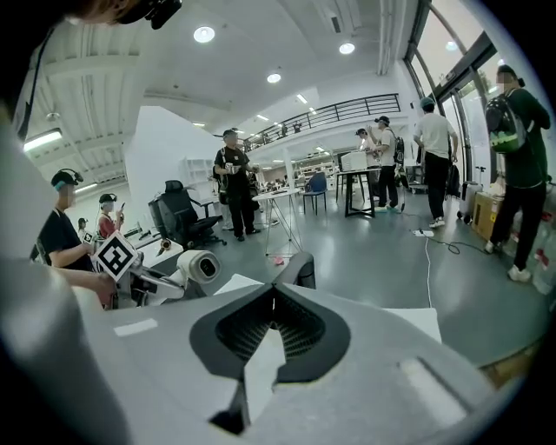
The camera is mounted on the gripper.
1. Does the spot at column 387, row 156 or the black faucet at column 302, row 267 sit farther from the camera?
The farther one is the spot at column 387, row 156.
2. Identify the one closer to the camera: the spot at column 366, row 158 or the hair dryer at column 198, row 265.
The hair dryer at column 198, row 265 sits closer.
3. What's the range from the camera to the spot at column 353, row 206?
Its depth is about 2.52 m.
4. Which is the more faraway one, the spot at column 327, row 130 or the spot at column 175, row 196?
The spot at column 327, row 130 is farther.
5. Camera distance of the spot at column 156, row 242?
The camera is 1.04 m from the spot at column 156, row 242.
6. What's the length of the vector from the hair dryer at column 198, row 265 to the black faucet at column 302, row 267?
Roughly 0.20 m in a straight line.
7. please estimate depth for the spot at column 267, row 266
About 1.25 m from the camera.
